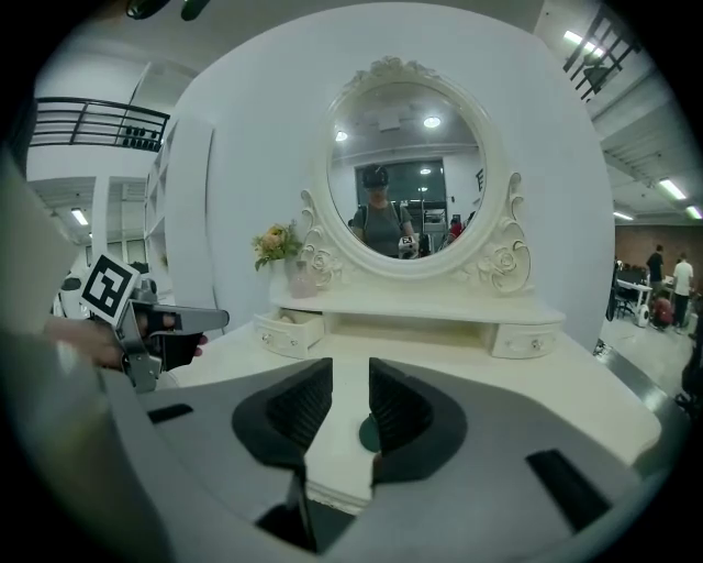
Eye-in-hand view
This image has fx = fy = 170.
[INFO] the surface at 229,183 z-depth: 25.7 inches.
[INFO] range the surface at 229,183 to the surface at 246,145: 8.0 inches.
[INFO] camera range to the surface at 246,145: 22.7 inches.
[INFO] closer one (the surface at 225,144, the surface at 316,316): The surface at 316,316.
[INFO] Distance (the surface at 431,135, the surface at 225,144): 40.1 inches.
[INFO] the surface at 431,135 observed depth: 13.9 inches.
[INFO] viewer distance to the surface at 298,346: 12.6 inches.
